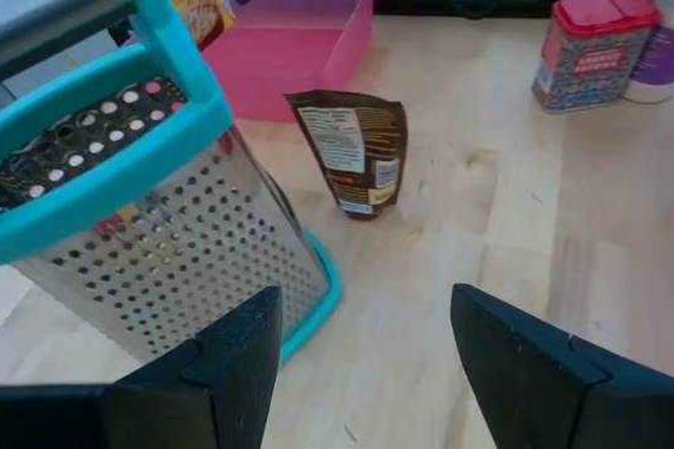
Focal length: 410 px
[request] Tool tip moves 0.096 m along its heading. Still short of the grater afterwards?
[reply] no
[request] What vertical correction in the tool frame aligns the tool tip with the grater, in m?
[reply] Move 0.018 m up.
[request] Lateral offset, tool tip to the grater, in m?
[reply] Maybe 0.092 m to the left.
